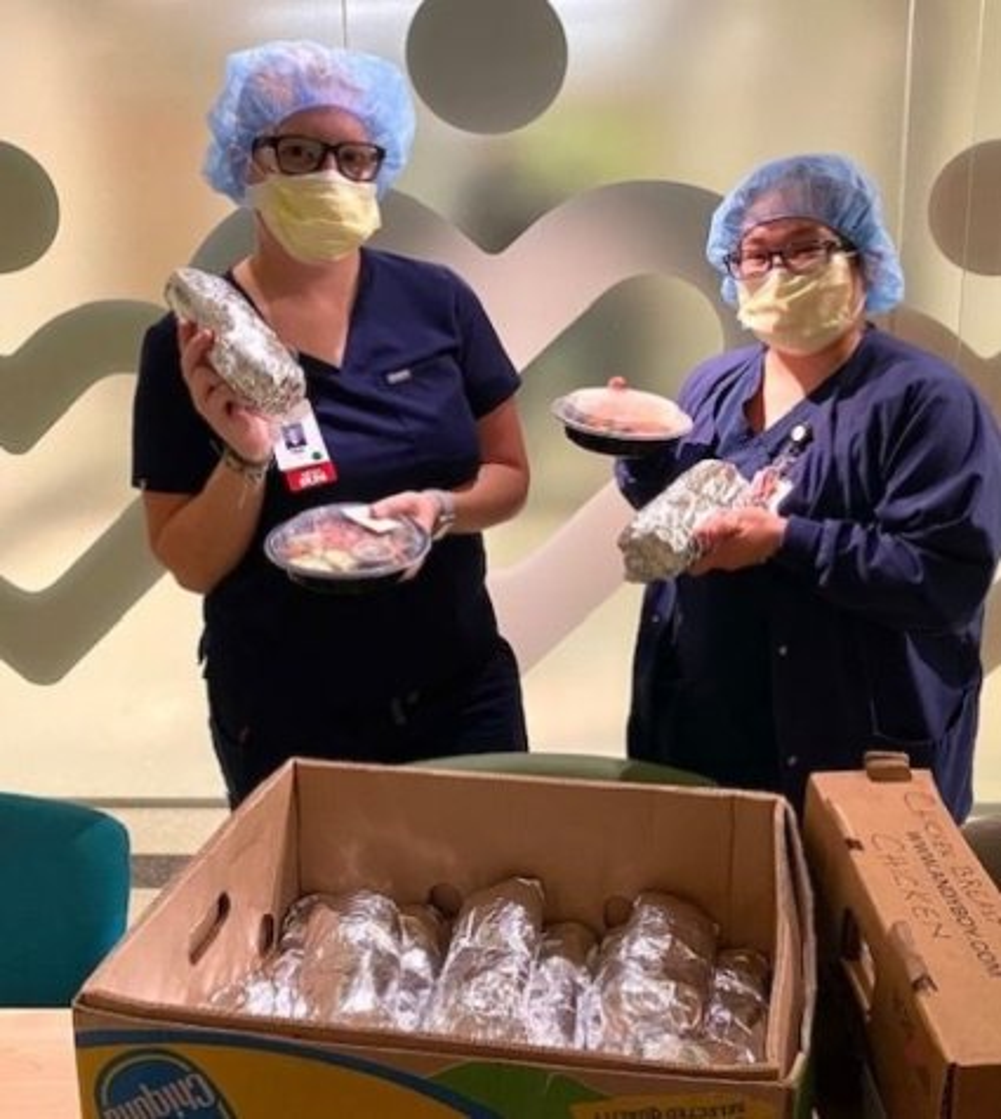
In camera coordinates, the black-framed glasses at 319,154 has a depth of 2.49 m.
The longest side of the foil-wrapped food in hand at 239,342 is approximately 0.19 m.
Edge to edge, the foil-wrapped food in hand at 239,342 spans 0.07 m.
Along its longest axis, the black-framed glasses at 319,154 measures 0.15 m.
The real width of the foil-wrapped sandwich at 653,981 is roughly 0.10 m.
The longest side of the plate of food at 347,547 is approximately 0.18 m.
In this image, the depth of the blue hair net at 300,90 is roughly 2.46 m.
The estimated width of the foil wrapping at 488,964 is 0.07 m.
